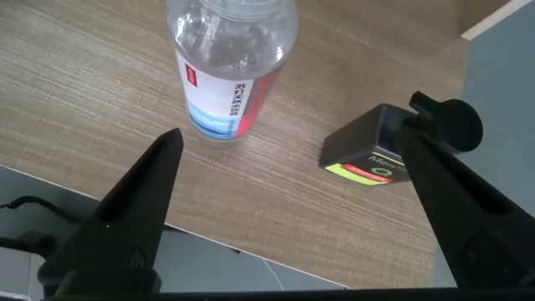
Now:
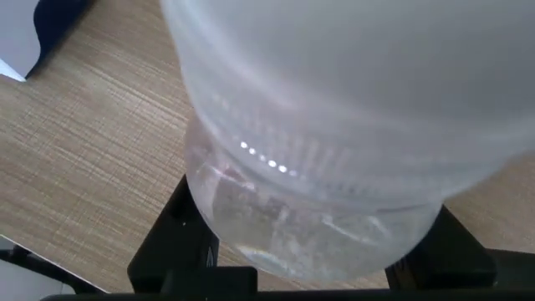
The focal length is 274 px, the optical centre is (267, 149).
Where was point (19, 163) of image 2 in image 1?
out of view
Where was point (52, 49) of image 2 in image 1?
out of view
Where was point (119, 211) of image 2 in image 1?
[79, 129]
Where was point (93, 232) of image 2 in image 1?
[57, 148]
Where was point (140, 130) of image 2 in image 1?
[88, 64]
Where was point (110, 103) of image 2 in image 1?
[57, 41]
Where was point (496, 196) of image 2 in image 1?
[384, 102]
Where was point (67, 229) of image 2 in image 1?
[33, 147]
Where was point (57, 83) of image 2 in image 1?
out of view
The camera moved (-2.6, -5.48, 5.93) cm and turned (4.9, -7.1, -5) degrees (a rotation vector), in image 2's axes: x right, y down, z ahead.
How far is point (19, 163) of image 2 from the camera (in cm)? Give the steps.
Match in image 1: out of view, so can't triangulate
Estimated depth ≈ 20.4 cm
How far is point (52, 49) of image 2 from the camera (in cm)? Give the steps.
Match in image 1: out of view, so can't triangulate
Estimated depth ≈ 22.4 cm
